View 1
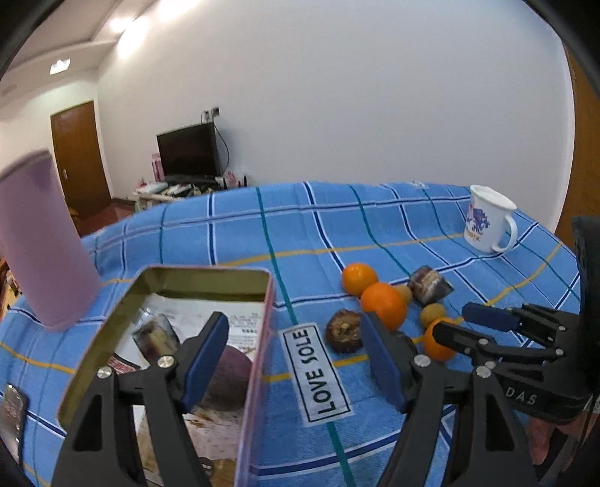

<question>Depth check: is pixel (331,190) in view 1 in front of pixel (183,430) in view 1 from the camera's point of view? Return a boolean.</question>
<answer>False</answer>
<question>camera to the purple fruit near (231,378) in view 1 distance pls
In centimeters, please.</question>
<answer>Its depth is about 12.7 centimeters.</answer>
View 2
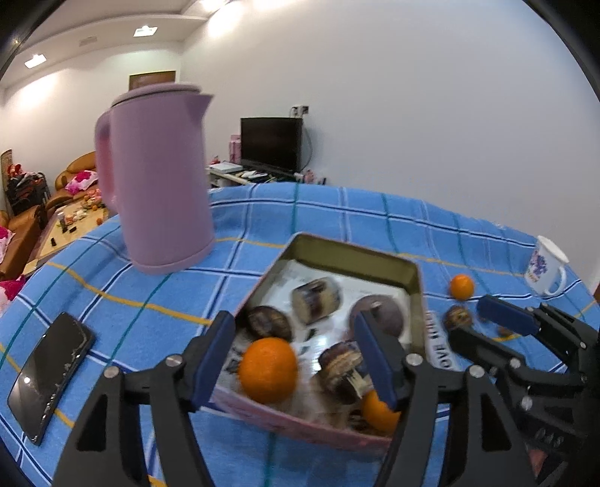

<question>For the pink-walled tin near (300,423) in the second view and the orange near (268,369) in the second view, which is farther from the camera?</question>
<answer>I'd go with the orange.</answer>
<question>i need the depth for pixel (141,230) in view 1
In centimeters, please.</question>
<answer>Depth: 29.7 centimeters.</answer>
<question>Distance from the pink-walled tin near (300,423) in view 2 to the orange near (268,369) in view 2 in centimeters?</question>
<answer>I'd say 4.5 centimeters.</answer>
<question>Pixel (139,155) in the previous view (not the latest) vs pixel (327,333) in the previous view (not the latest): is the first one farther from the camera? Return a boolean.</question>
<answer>True</answer>
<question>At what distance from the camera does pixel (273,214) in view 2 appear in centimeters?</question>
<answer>Close to 35.3 centimeters.</answer>
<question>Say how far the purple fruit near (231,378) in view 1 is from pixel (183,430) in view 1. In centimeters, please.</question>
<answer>I get 8.7 centimeters.</answer>
